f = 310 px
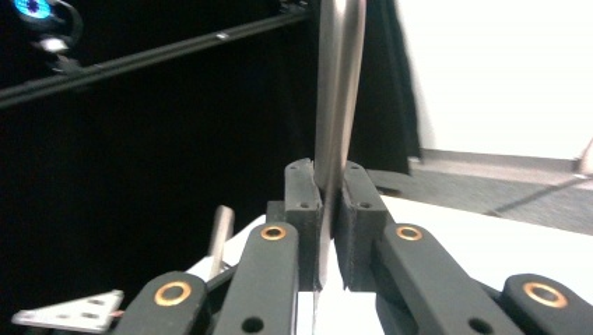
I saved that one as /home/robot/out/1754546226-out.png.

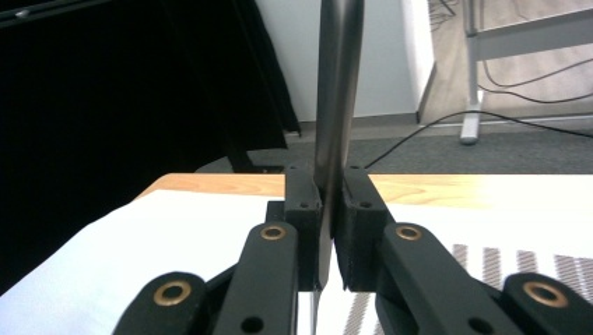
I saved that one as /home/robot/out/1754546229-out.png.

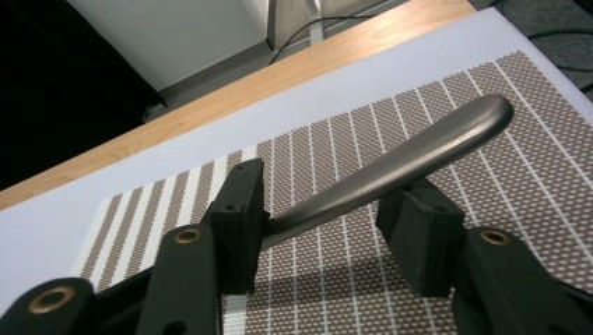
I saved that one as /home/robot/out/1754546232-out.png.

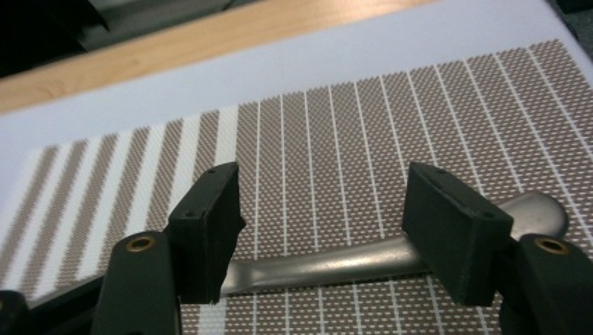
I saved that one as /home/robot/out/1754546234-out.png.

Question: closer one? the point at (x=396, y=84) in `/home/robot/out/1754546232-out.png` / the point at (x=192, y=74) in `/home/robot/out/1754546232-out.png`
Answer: point at (x=396, y=84) in `/home/robot/out/1754546232-out.png`

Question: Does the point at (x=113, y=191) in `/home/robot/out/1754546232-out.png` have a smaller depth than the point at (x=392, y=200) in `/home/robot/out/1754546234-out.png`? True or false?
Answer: False.

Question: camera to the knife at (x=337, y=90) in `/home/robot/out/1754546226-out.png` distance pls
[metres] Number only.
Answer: 0.074

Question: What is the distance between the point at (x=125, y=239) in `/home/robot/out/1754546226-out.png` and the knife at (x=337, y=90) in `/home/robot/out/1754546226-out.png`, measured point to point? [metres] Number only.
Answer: 1.196

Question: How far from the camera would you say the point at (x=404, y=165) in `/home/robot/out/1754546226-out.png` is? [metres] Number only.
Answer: 1.543

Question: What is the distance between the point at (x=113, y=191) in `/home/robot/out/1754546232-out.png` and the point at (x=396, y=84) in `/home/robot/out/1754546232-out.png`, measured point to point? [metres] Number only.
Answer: 0.234

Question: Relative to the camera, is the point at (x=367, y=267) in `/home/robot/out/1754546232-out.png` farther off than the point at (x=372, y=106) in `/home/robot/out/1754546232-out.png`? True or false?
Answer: False.

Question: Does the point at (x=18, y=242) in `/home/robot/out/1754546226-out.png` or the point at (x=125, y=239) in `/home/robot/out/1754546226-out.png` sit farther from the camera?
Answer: point at (x=125, y=239) in `/home/robot/out/1754546226-out.png`

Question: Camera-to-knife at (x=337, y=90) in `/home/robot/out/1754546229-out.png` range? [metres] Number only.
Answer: 0.074

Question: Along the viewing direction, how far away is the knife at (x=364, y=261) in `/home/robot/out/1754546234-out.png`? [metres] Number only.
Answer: 0.108

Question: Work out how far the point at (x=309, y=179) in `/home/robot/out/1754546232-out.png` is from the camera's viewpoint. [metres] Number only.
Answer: 0.167

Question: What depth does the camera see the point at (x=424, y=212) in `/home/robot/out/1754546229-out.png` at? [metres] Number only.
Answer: 0.306

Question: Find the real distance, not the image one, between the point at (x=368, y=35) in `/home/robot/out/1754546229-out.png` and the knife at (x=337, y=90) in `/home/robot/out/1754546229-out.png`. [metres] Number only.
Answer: 1.682

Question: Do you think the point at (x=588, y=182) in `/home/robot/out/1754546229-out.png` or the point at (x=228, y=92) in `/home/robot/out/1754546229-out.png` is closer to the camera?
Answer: point at (x=588, y=182) in `/home/robot/out/1754546229-out.png`

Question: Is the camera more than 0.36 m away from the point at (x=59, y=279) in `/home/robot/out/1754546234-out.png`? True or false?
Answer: False.

